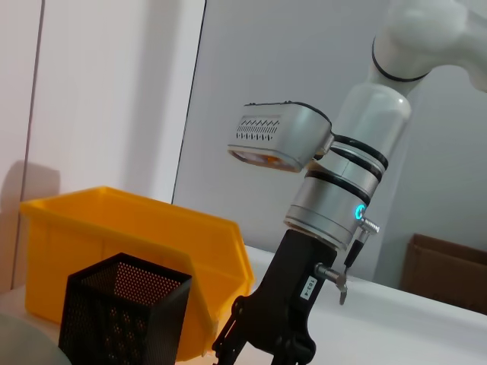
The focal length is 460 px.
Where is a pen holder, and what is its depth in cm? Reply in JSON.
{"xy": [122, 312], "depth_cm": 33.6}
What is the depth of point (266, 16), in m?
0.84
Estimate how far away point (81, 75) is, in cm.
55.6
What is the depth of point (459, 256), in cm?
278.1
